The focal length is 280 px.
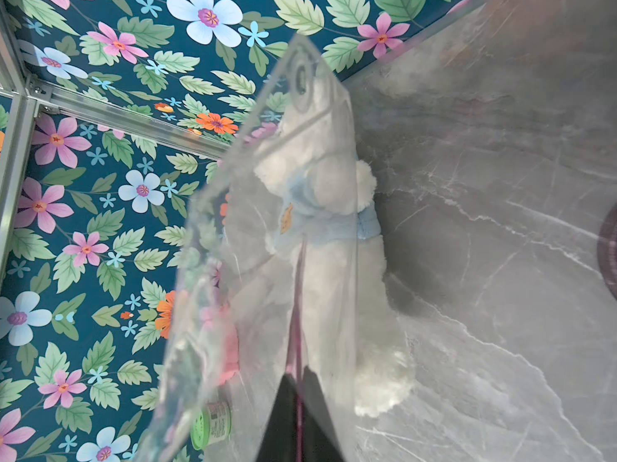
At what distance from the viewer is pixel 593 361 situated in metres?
0.185

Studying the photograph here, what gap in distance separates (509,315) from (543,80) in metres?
0.168

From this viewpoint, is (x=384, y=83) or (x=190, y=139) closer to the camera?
(x=384, y=83)

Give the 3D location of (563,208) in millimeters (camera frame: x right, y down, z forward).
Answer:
(175, -15, 204)

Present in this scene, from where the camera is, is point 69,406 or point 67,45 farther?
point 69,406

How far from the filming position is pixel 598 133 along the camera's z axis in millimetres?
196

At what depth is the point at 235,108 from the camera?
20.54 inches

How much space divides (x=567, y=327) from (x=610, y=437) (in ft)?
0.189

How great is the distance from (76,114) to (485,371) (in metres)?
0.728

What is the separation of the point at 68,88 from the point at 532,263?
28.44 inches

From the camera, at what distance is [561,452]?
190 millimetres

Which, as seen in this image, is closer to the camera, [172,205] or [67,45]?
[67,45]

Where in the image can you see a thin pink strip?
[296,331]

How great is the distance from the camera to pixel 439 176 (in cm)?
27.4

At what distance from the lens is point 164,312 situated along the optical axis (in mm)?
631

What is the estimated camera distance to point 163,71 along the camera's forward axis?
0.430 metres

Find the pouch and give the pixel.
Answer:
[268,245]

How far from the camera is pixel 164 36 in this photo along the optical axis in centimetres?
36.0

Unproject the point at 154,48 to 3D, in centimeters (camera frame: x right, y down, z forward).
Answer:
(-21.8, -24.1, 38.1)
